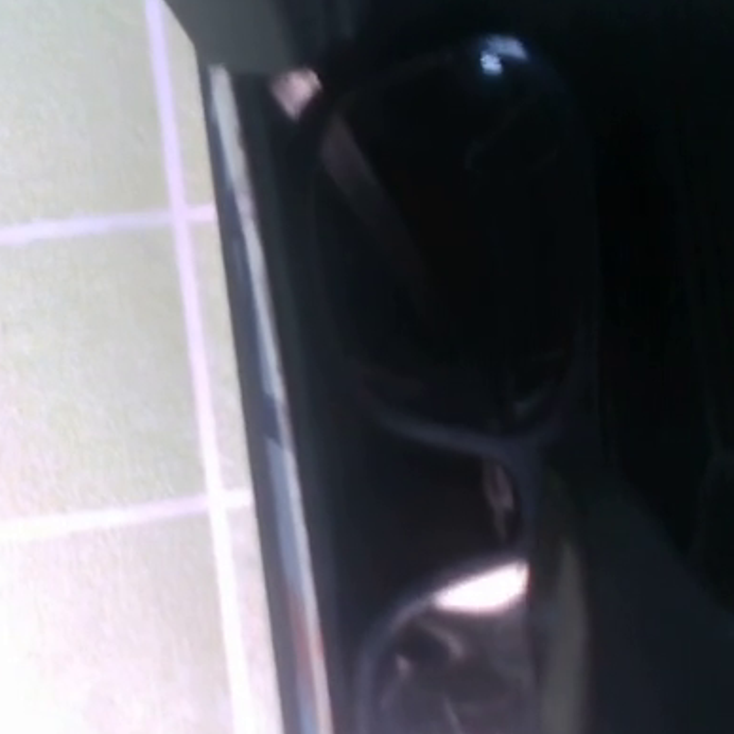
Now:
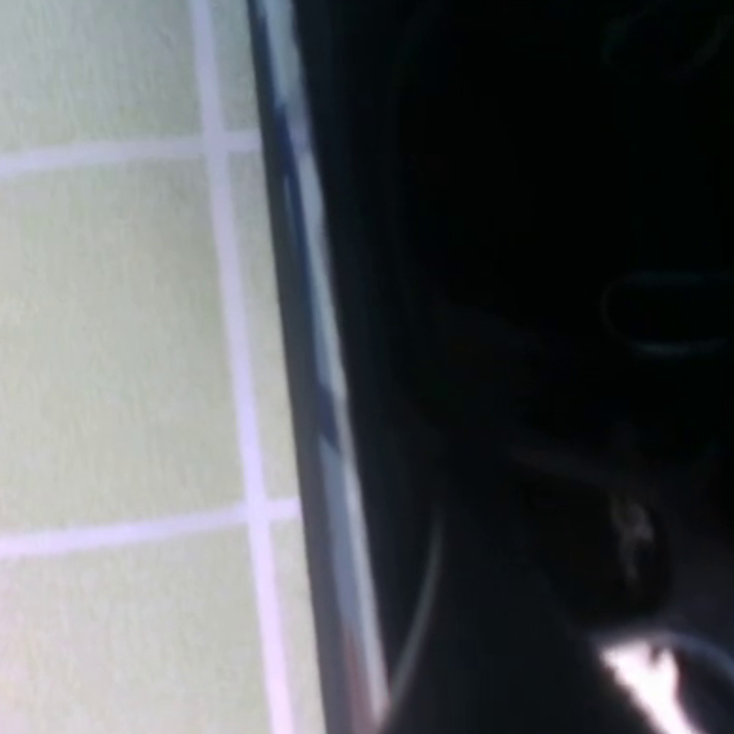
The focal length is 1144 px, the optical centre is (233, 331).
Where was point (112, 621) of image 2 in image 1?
[103, 587]
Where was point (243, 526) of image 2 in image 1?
[205, 512]
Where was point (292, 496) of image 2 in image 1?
[243, 488]
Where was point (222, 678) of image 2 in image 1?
[189, 630]
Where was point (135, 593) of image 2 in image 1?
[121, 564]
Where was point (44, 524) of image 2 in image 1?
[50, 511]
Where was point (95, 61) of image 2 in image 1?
[87, 154]
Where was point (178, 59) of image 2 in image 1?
[151, 152]
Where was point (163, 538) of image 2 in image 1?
[143, 520]
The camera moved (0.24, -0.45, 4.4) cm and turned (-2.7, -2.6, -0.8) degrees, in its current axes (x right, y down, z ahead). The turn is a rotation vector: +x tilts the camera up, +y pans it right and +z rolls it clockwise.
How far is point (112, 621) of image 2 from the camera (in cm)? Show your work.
Match in image 1: (103, 587)
Lens distortion: small
With the camera's turn undone = (103, 587) rotated by (2.7, 2.6, 0.8) degrees = (153, 529)
Parallax in y = 529 - 621 = -92 px
Pixels from centre = 529 - 331 = 198 px
Depth = (focal length * move down - pixels from centre * move ahead) / parallax = (1144 * (-0.45) - 198 * 4.4) / (-92) = (-514.8 - 871.2) / (-92) = -1386 / (-92) = 15.1 cm
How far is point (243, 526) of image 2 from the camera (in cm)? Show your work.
Match in image 1: (205, 512)
Lens distortion: small
With the camera's turn undone = (205, 512) rotated by (2.7, 2.6, 0.8) degrees = (255, 457)
Parallax in y = 457 - 526 = -69 px
Pixels from centre = 457 - 331 = 126 px
Depth = (focal length * move down - pixels from centre * move ahead) / parallax = (1144 * (-0.45) - 126 * 4.4) / (-69) = (-514.8 - 554.4) / (-69) = -1069.2 / (-69) = 15.5 cm
